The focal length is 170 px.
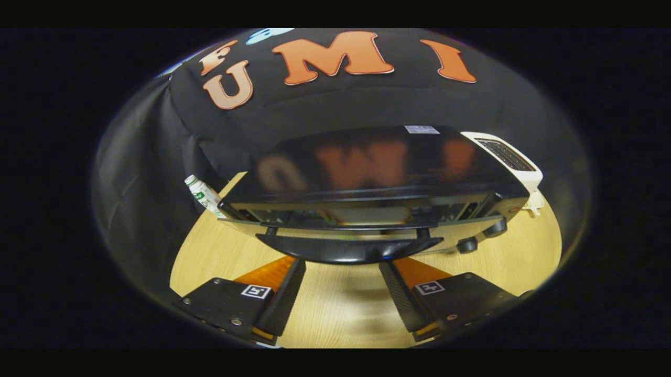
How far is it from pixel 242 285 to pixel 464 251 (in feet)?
0.831

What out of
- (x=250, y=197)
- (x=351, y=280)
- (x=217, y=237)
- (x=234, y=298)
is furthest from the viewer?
(x=217, y=237)

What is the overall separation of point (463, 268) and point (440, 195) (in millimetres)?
216

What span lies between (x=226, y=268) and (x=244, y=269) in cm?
6.6

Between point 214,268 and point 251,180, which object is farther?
point 214,268

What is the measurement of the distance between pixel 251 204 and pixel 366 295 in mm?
236

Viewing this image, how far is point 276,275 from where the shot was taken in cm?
10.0

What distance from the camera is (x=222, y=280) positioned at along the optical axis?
0.246 feet

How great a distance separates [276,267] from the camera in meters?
0.110

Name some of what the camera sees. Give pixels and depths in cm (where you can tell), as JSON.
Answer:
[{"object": "wooden table", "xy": [209, 256], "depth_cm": 36.3}, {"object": "white appliance", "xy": [511, 157]}, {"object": "small bottle", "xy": [203, 195], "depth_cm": 42.5}, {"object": "toaster oven", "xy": [377, 173]}]

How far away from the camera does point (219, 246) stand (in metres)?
0.390

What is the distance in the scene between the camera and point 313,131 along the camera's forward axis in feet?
1.944

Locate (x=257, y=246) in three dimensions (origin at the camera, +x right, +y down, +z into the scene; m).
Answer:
(-0.205, 0.144, 0.371)

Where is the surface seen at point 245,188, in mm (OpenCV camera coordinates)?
(-131, -11, 210)

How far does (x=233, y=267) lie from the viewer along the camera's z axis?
328mm

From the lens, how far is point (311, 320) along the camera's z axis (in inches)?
8.41

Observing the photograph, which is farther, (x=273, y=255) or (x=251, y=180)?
(x=273, y=255)

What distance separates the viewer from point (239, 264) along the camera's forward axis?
1.093 ft
